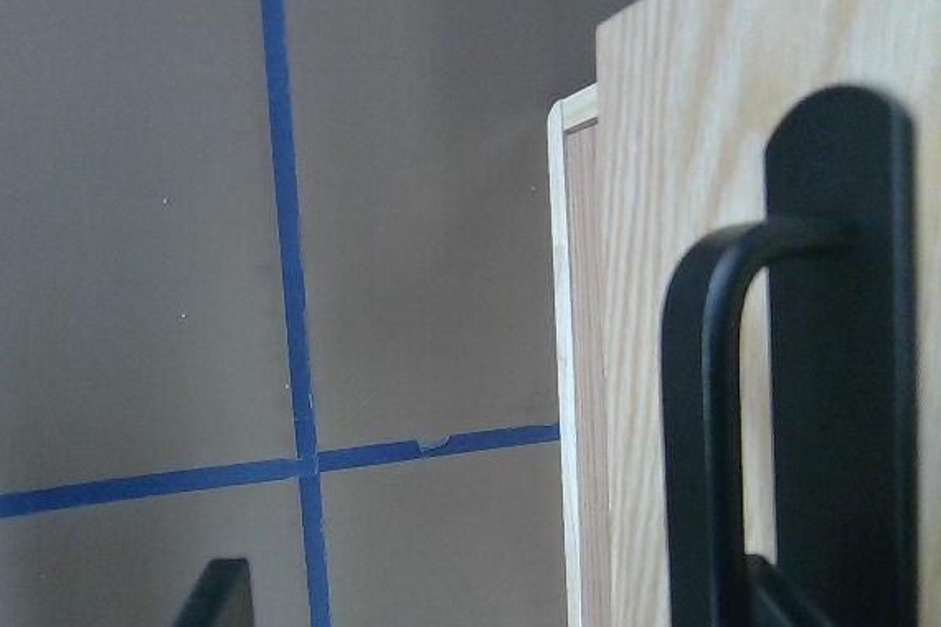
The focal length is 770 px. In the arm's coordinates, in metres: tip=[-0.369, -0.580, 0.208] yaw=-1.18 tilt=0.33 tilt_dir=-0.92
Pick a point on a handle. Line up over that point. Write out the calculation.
Handle: at (702, 495)
Going straight down, the gripper lands at: (318, 423)
Gap right in the picture ~ 0.027 m
Gap up in the picture ~ 0.023 m (measured parallel to the ground, though from here the point appears below the landing spot)
Picture right, in the arm's axes = (cos(yaw), sin(yaw)) = (cos(-1.18), sin(-1.18)) = (0.381, -0.925)
Picture up, in the arm's axes = (-sin(yaw), cos(yaw)) = (0.925, 0.381)
Move = gap right * picture right + gap up * picture up = 0.027 * (0.381, -0.925) + 0.023 * (0.925, 0.381) = (0.032, -0.016) m
Target = tip + move = (-0.369, -0.580) + (0.032, -0.016) = (-0.337, -0.596) m
Length of the move = sqrt(0.032**2 + (-0.016)**2) = 0.036 m
Lined up to begin with (within 0.02 m)? 0.036 >= 0.02, so no
